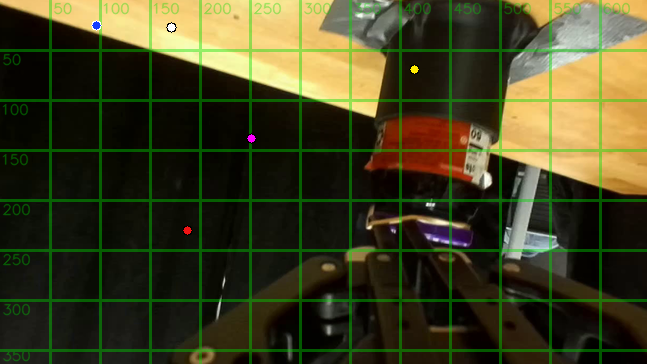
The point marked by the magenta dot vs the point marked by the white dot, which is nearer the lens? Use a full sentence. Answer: Of the point marked by the magenta dot and the point marked by the white dot, the lower depth value goes to the point marked by the white dot.
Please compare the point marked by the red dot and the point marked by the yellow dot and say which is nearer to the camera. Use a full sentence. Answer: Looking at the point marked by the red dot and the point marked by the yellow dot, the camera sits closer to the point marked by the yellow dot.
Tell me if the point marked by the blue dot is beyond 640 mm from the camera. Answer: no
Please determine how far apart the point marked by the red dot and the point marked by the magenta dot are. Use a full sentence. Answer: Going straight from the point marked by the red dot to the point marked by the magenta dot covers 192 mm.
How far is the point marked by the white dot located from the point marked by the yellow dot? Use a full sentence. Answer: Measured in 3D, the distance from the point marked by the white dot to the point marked by the yellow dot is 218 mm.
